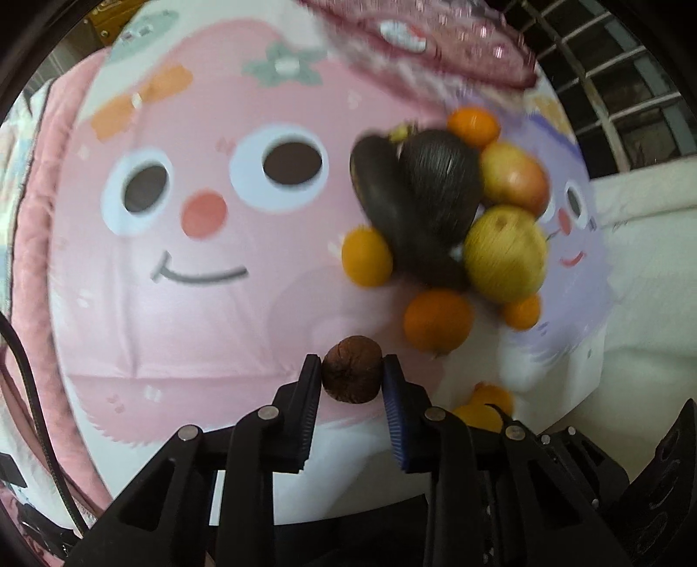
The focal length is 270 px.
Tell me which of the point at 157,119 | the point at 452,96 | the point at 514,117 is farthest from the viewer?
the point at 514,117

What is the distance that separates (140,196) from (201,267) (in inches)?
3.09

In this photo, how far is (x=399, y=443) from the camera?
0.238 feet

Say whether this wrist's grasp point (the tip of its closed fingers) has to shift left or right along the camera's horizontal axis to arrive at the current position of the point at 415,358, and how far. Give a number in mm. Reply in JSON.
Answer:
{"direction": "right", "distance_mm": 51}

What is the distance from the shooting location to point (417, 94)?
190mm

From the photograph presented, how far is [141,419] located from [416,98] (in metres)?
0.353

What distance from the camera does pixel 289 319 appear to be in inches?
6.66

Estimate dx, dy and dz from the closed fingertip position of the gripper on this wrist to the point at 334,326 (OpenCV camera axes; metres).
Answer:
(-0.008, -0.015, 0.045)

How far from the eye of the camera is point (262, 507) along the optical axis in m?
0.042

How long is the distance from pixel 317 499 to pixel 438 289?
19.0cm

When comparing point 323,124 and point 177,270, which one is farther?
point 323,124

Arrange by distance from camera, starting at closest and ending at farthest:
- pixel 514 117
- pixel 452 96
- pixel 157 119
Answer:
pixel 157 119
pixel 452 96
pixel 514 117

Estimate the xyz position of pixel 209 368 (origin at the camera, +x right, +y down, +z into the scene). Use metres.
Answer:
(-0.091, 0.048, 0.157)

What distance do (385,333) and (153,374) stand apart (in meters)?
0.169

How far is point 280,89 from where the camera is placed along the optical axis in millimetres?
163

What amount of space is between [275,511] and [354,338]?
0.588ft

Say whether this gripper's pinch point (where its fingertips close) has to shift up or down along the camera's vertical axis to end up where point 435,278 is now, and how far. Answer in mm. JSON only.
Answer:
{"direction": "up", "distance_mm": 46}

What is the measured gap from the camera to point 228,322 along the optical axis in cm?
16.0

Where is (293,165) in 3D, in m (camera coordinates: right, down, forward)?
(-0.037, -0.090, 0.167)

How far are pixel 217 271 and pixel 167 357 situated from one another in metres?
0.070

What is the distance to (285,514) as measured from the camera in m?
0.168

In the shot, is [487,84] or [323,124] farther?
[487,84]

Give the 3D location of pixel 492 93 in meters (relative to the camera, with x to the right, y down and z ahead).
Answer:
(0.171, -0.240, 0.214)

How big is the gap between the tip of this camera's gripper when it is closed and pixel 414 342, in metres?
0.055

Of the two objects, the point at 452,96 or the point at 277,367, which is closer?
the point at 277,367

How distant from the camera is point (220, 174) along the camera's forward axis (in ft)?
0.512

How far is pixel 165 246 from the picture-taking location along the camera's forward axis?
149 mm
